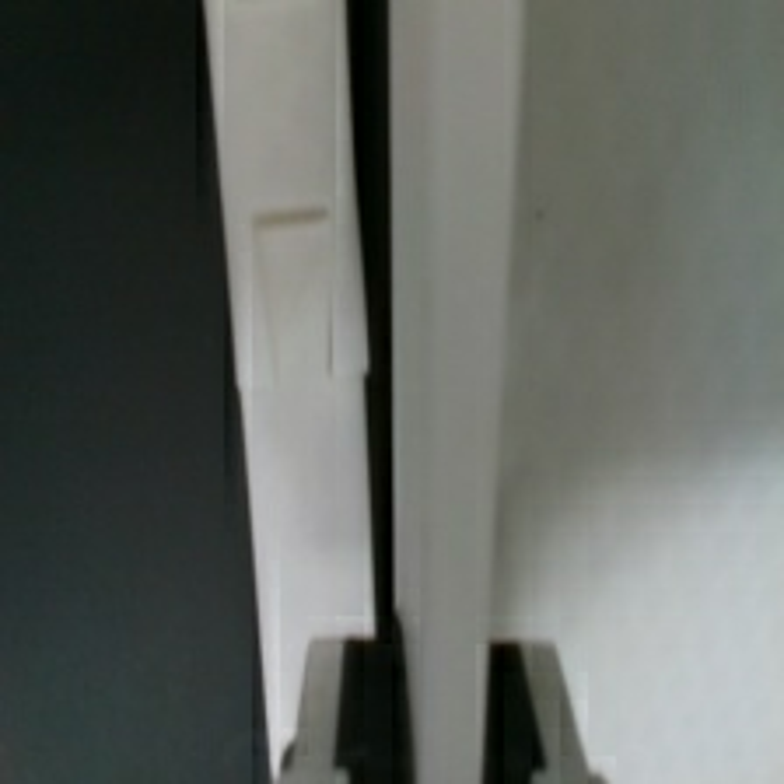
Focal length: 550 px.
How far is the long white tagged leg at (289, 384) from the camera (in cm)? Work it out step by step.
Real span: about 2.0 cm
Edge pixels: (242, 388), (361, 380)
Apparent span = sqrt((361 - 242)^2 + (388 - 380)^2) = 119 px
Depth = focal length * real span / apparent span = 550 * 2.0 / 119 = 9.2 cm
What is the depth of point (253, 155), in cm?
8.7
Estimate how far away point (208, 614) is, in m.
0.128
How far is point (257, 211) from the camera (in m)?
0.088
